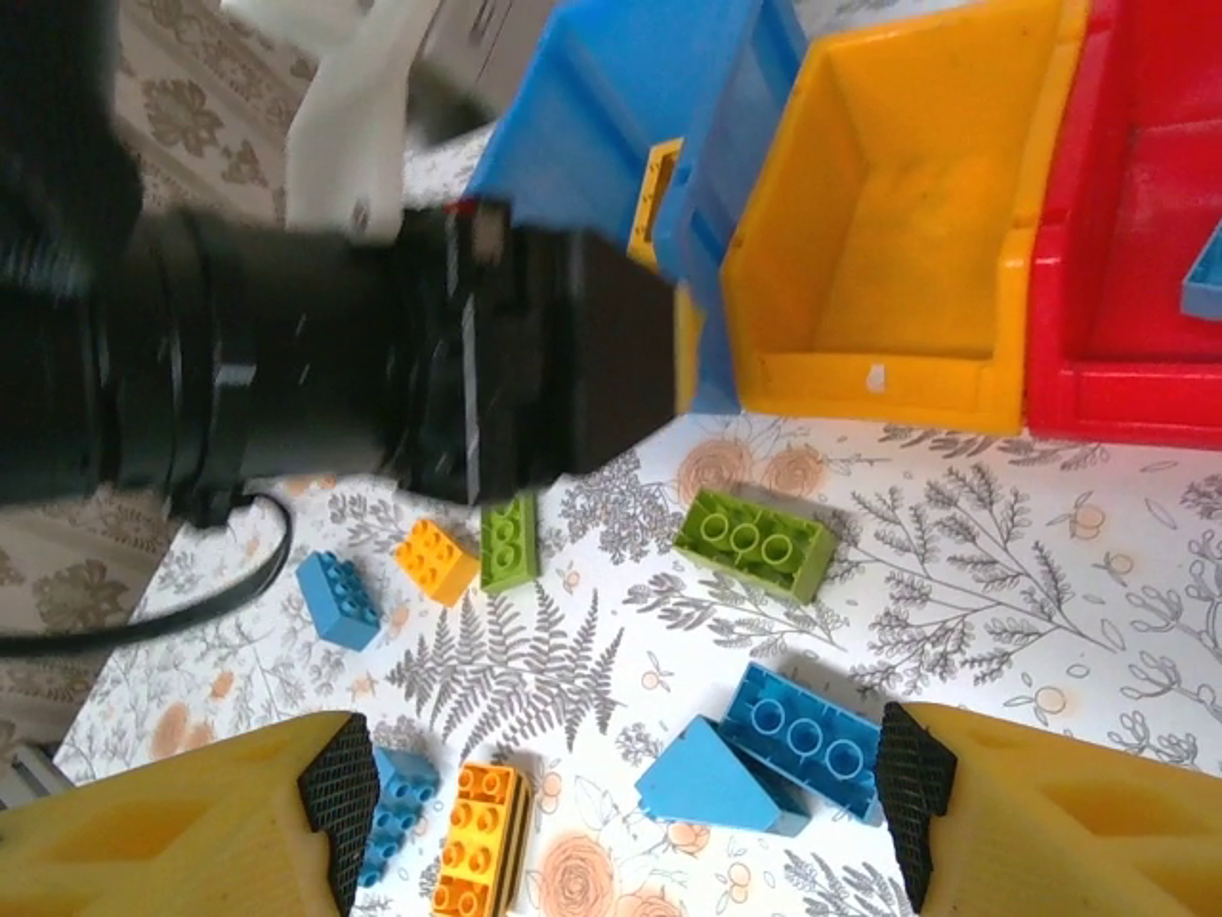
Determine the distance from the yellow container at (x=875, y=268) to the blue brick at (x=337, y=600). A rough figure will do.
35 centimeters

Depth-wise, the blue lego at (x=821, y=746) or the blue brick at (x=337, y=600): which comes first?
the blue lego

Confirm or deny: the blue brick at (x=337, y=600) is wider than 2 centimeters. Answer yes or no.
yes

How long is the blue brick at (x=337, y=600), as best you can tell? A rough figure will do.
7 centimeters

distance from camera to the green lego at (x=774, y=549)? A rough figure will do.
32 centimeters

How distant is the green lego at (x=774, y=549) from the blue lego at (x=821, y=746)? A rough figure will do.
8 centimeters

